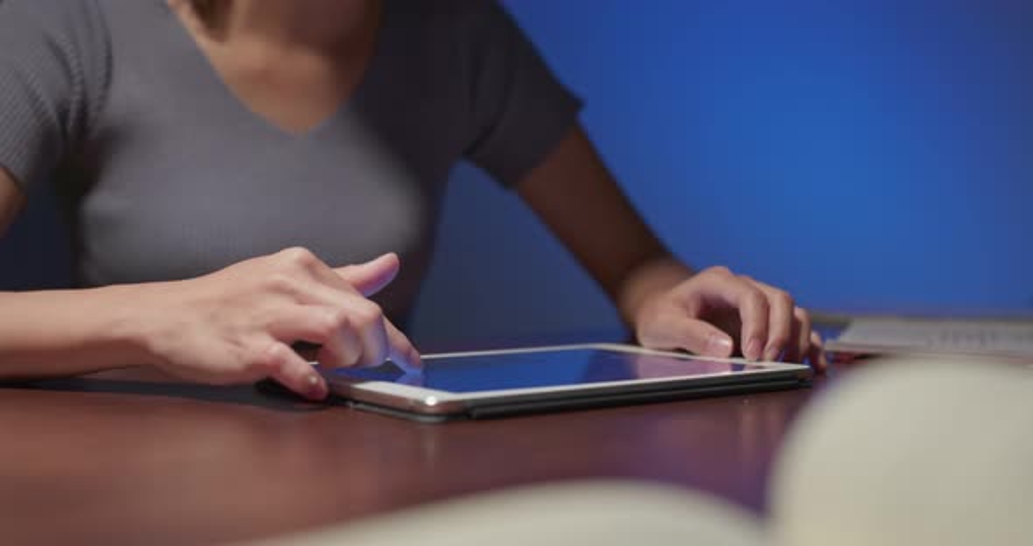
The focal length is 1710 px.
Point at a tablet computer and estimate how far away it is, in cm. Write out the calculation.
Position in the image: (550, 380)
Endpoints: (330, 387), (809, 370)
Span in pixels = √((809 − 330)² + (387 − 370)²) = 479 px
Real span ≈ 27.0 cm
Distance from the camera = focal length × real span ÷ span in pixels = 1710 × 27.0 ÷ 479 = 96.4 cm
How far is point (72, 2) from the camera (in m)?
1.379
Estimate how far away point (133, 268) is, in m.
1.382
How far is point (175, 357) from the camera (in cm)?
97.0
